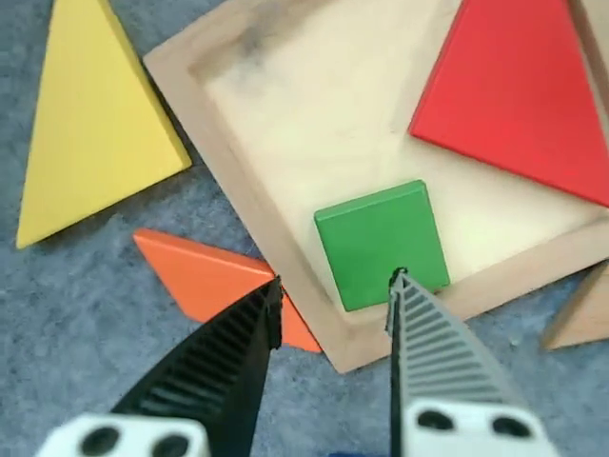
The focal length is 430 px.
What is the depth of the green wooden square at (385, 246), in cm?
13.4
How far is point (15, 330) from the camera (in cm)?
16.8
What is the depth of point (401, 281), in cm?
11.7
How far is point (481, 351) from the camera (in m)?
0.092
